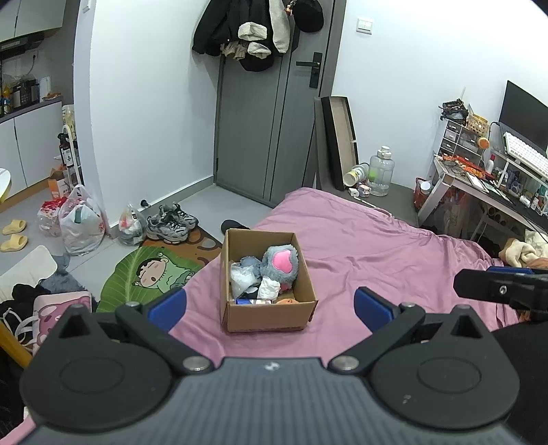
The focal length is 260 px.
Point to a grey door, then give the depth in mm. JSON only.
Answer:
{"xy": [267, 119], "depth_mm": 1520}

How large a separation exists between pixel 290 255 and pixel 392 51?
119.2cm

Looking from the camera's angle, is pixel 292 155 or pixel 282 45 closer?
pixel 282 45

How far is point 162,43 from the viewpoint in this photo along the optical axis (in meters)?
1.029

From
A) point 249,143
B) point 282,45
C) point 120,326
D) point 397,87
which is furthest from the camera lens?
point 249,143

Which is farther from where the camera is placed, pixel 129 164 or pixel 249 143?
pixel 249 143

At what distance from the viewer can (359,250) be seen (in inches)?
27.51

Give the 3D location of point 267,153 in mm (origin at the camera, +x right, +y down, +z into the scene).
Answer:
(-20, -493, 1634)

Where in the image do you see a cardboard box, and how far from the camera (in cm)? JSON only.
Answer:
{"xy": [270, 320], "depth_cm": 43.7}

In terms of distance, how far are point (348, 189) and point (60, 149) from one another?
5.352 feet

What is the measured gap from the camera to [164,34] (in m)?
1.001

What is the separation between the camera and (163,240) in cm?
133.2

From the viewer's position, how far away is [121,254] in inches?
47.46

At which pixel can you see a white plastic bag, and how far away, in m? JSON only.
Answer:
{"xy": [242, 278], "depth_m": 0.508}

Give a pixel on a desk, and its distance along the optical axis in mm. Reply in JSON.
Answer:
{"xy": [457, 180], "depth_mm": 718}

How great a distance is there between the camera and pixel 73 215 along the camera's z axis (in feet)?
3.328

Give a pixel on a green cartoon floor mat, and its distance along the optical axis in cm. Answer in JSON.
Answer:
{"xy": [150, 274], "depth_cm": 112.8}

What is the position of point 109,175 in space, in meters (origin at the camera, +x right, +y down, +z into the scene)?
(-0.858, -0.282, 1.143)

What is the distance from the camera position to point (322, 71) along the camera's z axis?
119.9 centimetres

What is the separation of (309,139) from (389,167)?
1.832 feet

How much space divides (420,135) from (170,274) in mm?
1452

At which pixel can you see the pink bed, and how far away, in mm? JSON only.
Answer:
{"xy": [376, 253], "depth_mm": 696}

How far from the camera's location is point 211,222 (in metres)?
1.565
